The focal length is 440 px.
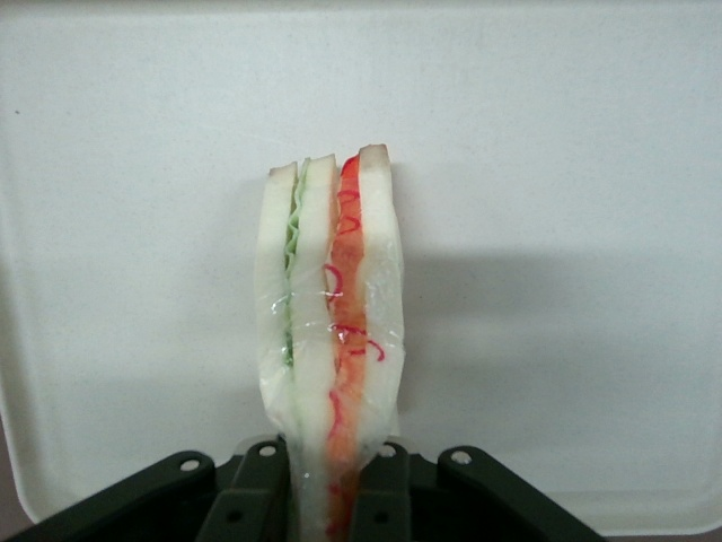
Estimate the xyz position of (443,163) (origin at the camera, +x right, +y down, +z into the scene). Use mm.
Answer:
(36, -52, 199)

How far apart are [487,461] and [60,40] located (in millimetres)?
235

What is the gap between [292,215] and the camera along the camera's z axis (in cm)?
15.8

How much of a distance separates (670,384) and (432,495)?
0.179 metres

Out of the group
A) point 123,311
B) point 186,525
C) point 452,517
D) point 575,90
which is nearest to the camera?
point 186,525

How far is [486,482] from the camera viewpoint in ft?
0.336

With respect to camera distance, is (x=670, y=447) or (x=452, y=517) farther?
(x=670, y=447)

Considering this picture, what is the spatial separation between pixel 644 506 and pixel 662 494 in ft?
0.038

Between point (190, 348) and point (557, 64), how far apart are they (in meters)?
0.217

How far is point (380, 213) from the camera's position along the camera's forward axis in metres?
0.154

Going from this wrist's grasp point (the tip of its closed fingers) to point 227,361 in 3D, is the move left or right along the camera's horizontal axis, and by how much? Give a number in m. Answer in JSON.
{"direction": "left", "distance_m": 0.057}

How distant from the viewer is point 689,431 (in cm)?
22.5

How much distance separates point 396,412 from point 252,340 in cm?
8.1

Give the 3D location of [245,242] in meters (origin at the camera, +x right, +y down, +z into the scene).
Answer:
(-0.056, -0.016, 0.207)

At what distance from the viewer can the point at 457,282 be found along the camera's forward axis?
210 millimetres

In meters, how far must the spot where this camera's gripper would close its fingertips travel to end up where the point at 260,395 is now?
0.073

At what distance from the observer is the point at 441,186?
20.1 cm

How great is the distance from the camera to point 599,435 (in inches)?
8.90

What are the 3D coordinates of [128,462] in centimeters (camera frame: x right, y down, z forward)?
(-12.6, 9.9, 23.1)

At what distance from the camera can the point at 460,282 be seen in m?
0.210

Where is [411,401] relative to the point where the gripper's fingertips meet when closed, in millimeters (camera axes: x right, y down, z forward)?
(36, 11, 59)

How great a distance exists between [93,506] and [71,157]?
0.165 m

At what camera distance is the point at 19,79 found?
19.3cm

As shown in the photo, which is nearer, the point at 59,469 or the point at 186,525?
the point at 186,525

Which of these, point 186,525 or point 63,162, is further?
point 63,162

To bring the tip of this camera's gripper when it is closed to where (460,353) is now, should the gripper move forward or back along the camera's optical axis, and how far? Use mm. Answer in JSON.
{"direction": "forward", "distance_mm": 53}

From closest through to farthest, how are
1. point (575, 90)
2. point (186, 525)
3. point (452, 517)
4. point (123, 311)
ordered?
point (186, 525)
point (452, 517)
point (575, 90)
point (123, 311)
